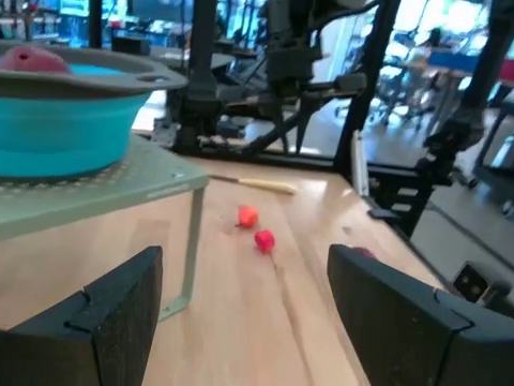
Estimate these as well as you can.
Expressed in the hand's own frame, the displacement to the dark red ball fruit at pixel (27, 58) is 11.5 cm left, 6.2 cm up and 11.3 cm forward.
